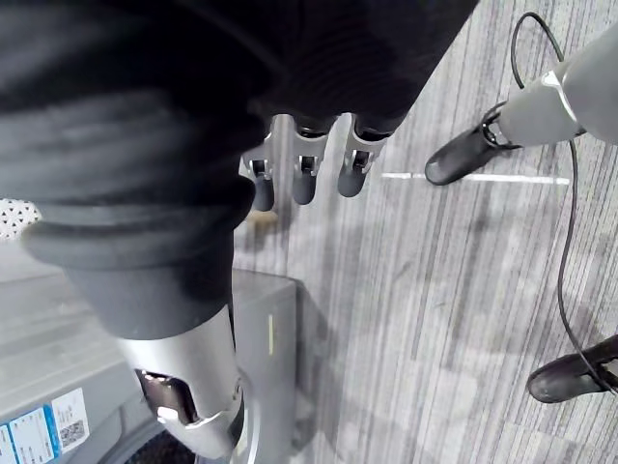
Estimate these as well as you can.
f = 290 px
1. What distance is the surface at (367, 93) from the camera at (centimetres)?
It's roughly 7.9cm from the lens.
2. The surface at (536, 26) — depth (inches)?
It's roughly 19.0in from the lens.
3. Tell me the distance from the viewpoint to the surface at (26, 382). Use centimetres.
Roughly 34.8cm from the viewpoint.
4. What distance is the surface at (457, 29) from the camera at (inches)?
Looks like 2.6in.
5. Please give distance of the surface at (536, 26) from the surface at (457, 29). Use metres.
Straight line: 0.638m.
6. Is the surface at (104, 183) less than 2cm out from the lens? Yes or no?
No.
